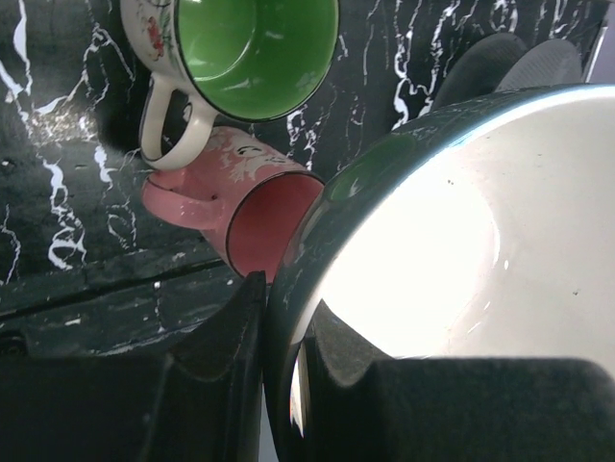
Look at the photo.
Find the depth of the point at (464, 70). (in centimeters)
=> 47.4 centimeters, roughly.
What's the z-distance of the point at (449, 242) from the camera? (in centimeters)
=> Its depth is about 18.3 centimeters.
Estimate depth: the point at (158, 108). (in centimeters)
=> Its depth is about 28.5 centimeters.
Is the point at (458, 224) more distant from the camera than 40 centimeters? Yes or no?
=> no
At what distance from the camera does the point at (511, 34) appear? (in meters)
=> It's 0.506 meters away.
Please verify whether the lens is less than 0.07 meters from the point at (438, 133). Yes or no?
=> no
